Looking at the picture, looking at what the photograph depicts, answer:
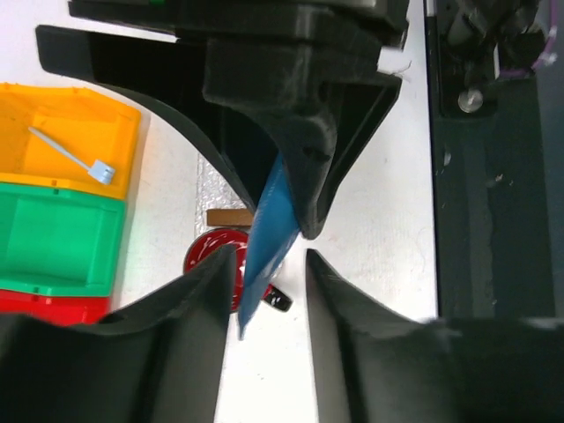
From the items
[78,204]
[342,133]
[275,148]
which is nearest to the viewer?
[342,133]

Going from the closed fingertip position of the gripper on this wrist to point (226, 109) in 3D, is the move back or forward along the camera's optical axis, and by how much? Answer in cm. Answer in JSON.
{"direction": "back", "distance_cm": 2.8}

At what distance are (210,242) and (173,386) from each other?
304 millimetres

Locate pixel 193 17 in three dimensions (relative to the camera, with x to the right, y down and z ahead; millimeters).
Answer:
(-15, -35, 61)

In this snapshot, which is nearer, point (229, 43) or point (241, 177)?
point (229, 43)

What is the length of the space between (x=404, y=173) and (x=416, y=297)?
156 millimetres

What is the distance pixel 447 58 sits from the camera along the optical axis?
17.56 inches

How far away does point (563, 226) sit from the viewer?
0.42 meters

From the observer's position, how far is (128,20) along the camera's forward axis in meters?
0.07

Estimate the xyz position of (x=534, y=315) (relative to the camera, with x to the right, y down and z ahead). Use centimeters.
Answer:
(30.4, 11.9, 40.9)

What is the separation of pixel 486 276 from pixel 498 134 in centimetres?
18.0

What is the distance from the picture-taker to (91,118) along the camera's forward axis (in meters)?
0.47

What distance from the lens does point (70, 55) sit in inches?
3.12

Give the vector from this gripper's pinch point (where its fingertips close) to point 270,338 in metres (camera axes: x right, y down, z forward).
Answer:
(-0.008, 0.137, 0.282)

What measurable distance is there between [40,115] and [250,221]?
358 mm

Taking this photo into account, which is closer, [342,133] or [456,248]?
[342,133]

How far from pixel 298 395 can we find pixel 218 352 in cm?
35.3

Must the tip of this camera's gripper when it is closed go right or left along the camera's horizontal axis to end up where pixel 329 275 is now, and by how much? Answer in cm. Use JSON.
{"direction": "right", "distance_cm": 2.0}

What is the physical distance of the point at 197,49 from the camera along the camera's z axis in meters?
0.10

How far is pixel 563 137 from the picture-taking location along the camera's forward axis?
1.418ft

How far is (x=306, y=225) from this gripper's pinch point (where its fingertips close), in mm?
21

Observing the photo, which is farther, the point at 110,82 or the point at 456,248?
the point at 456,248

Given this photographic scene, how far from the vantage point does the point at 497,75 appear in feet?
1.44

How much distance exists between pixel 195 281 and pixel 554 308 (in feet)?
1.56

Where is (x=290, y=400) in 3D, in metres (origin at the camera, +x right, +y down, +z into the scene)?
(0.012, 0.227, 0.422)

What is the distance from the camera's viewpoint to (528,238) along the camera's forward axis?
0.42m

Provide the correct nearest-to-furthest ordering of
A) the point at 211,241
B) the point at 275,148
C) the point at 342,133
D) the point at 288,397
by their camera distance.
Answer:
the point at 342,133, the point at 275,148, the point at 211,241, the point at 288,397
